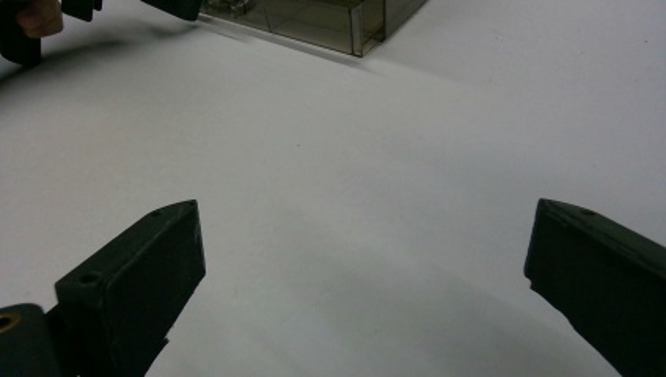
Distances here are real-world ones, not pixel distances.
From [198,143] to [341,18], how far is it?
0.426ft

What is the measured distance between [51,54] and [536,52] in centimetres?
36.0

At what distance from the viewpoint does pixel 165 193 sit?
16.9 cm

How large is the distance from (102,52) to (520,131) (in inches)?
11.93

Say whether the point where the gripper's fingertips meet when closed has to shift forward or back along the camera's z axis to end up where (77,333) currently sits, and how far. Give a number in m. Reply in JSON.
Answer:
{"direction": "back", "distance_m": 0.054}

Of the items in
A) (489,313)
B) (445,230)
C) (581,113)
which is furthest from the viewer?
(581,113)

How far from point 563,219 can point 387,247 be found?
73 mm

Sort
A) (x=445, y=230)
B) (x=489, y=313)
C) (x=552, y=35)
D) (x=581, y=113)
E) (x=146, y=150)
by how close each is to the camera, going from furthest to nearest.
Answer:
1. (x=552, y=35)
2. (x=146, y=150)
3. (x=581, y=113)
4. (x=445, y=230)
5. (x=489, y=313)

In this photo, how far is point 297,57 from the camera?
229mm

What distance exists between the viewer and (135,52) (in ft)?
0.859

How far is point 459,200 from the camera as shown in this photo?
0.146 meters

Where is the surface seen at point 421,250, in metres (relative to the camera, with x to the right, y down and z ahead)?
(0.035, 0.025, 0.134)

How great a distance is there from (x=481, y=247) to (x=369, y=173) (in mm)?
58

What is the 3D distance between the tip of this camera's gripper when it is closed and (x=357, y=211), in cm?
3.7

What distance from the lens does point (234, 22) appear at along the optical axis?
27.1cm

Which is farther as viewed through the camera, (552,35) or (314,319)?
(552,35)

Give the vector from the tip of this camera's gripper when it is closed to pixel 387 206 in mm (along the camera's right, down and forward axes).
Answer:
(15, 1, 36)

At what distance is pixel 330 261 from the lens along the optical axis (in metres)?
0.136

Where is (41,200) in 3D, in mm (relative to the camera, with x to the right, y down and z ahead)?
(-151, 6, 176)

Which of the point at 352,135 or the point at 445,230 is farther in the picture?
the point at 352,135

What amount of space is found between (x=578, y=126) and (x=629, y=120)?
0.076 feet

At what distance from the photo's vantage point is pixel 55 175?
0.612 feet

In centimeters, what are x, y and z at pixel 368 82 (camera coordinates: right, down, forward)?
(2.1, -6.3, 20.3)

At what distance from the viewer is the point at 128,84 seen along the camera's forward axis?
23.5 cm

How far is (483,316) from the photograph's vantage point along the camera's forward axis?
0.382ft

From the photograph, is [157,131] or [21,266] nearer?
[21,266]

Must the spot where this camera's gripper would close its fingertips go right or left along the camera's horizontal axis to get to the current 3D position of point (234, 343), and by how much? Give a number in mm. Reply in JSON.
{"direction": "left", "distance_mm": 44}
